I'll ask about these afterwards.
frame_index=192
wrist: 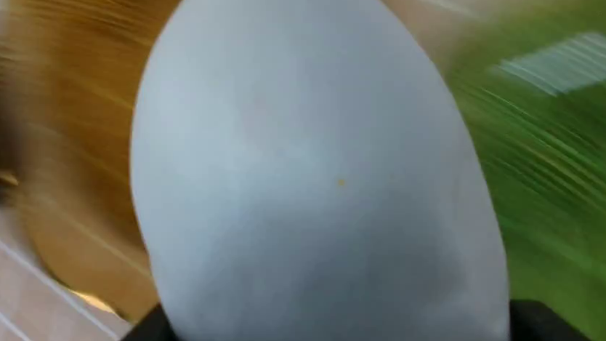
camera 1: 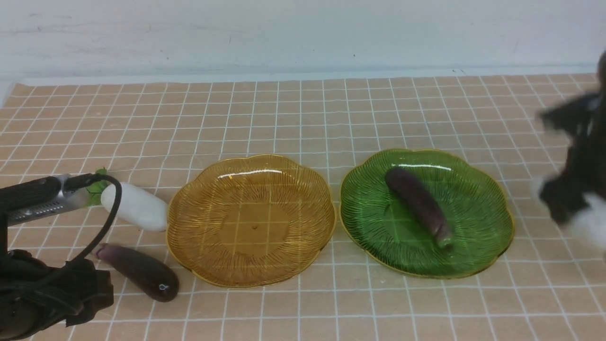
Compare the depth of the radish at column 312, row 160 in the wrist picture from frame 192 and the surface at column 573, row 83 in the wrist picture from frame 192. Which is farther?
The surface at column 573, row 83 in the wrist picture from frame 192 is further.
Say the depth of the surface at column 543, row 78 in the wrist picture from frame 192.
27.2cm.
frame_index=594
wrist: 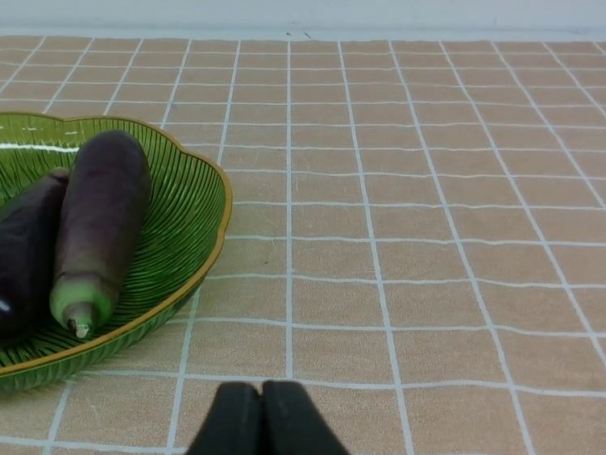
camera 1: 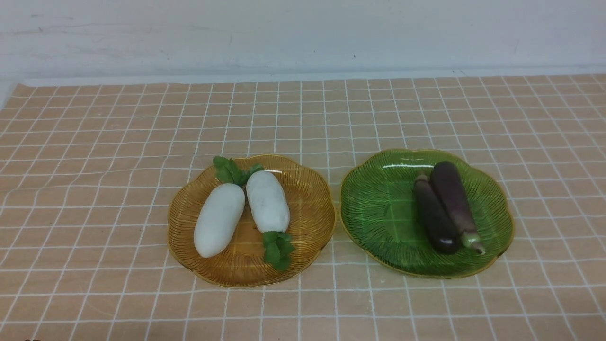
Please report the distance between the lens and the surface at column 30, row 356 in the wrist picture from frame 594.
I'd say 33.2cm.
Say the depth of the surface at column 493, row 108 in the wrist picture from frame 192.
That's 29.1cm.
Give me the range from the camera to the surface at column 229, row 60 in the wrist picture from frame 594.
Roughly 68.7cm.
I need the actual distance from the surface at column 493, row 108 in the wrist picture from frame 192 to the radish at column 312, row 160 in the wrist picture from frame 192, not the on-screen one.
Roughly 22.2cm in a straight line.
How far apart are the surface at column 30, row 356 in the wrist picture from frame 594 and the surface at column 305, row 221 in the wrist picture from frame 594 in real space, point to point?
I get 18.7cm.
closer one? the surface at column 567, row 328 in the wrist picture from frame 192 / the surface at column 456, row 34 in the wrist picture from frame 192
Should be the surface at column 567, row 328 in the wrist picture from frame 192.
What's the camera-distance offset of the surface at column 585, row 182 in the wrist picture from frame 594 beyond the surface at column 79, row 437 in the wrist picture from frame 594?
Roughly 20.9cm.
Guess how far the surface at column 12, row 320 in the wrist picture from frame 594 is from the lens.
Roughly 32.2cm.
